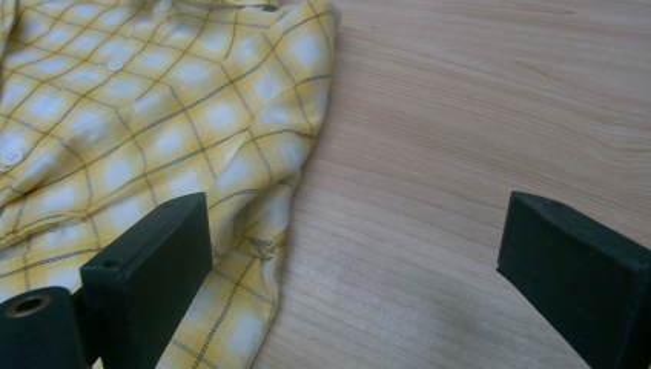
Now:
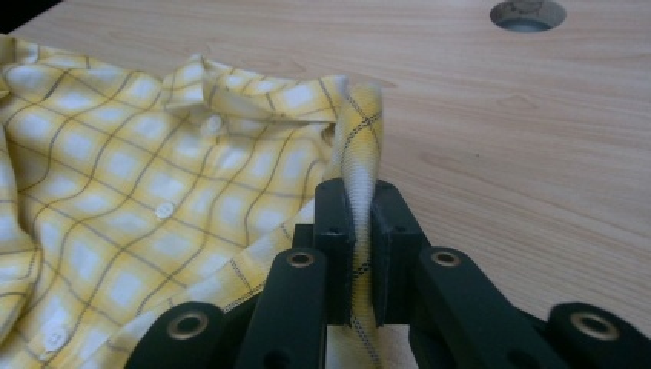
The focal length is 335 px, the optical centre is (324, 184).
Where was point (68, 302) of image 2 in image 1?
[24, 132]
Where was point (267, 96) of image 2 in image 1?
out of view
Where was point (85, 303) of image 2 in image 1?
[44, 133]
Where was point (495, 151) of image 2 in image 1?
[388, 24]
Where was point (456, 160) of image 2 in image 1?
[357, 30]
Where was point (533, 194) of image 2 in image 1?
[410, 50]
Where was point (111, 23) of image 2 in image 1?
out of view
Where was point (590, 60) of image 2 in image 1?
out of view
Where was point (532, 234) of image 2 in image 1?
[403, 73]
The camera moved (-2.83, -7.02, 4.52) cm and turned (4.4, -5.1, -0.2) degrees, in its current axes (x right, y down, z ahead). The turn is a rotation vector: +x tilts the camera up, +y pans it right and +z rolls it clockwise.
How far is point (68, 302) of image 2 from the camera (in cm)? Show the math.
Same point in image 1: (24, 132)
Lens distortion: small
Without the rotation = (24, 132) rotated by (-4.4, 5.1, 0.2) degrees = (76, 160)
Parallax in y = 160 - 302 = -142 px
Pixels from centre = 160 - 184 = -24 px
Depth = (focal length × move down - pixels from centre × move ahead) / parallax = (335 × (-7.02) - (-24) × 4.52) / (-142) = (-2351.7 - (-108.48)) / (-142) = -2243.22 / (-142) = 15.8 cm
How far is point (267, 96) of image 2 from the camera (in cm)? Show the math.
Same point in image 1: out of view, so can't triangulate
Depth ≈ 20.7 cm
